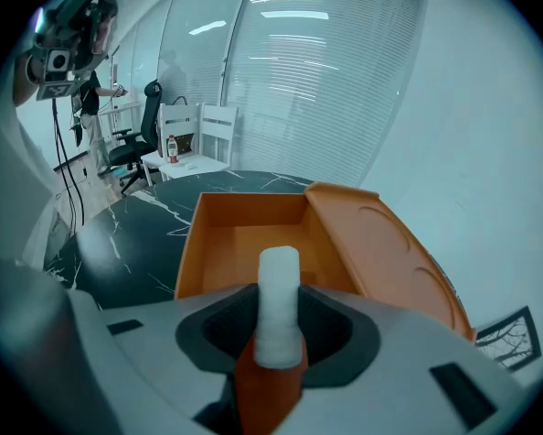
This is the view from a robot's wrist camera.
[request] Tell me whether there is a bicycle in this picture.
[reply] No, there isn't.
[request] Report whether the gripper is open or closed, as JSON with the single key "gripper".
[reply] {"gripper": "closed"}
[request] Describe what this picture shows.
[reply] A gripper holds a white cylindrical object in front of an open orange box on a dark marbled table, with white chairs, a black office chair and a person in the background.
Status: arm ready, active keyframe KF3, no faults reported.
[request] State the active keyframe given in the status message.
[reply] KF3
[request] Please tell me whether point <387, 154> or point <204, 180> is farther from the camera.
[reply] point <387, 154>
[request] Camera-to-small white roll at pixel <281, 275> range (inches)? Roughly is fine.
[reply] 4
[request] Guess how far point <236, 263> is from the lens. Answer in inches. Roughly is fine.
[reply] 6
